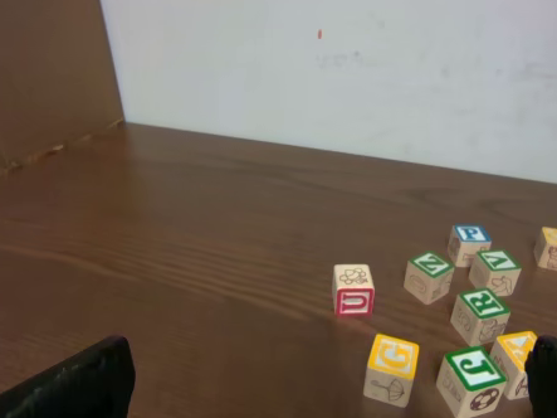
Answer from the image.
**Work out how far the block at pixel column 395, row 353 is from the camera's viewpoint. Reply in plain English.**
26.8 cm from the camera.

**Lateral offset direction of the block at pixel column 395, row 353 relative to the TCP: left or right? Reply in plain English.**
Right, that's it.

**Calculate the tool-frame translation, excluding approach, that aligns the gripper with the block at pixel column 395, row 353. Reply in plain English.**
It's 4.5 cm to the right and 12.7 cm down.

